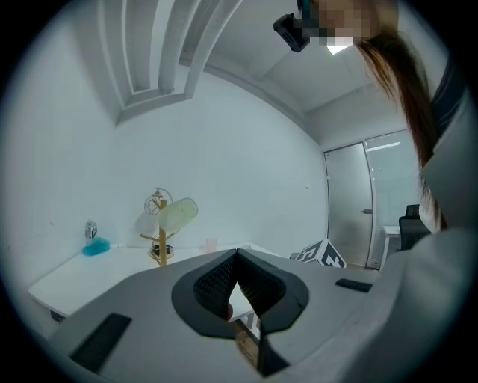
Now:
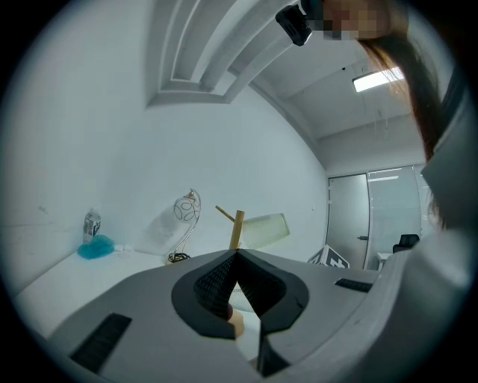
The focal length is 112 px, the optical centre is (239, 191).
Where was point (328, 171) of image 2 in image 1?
[323, 145]
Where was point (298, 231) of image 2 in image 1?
[291, 212]
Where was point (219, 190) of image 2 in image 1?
[190, 183]
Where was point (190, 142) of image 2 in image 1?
[156, 146]
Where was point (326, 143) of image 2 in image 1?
[317, 117]
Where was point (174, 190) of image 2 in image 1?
[149, 191]
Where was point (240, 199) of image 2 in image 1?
[215, 188]
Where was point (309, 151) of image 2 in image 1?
[296, 127]
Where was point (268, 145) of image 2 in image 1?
[241, 129]
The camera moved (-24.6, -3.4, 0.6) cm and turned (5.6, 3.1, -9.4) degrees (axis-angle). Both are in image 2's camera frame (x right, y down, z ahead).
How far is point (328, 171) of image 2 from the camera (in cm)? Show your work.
Match in image 1: (323, 145)
Lens distortion: too large to triangulate
Depth by eye ≈ 230.9 cm
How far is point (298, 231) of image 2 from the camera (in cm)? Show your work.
Match in image 1: (291, 212)
Lens distortion: too large to triangulate
Depth by eye ≈ 134.2 cm
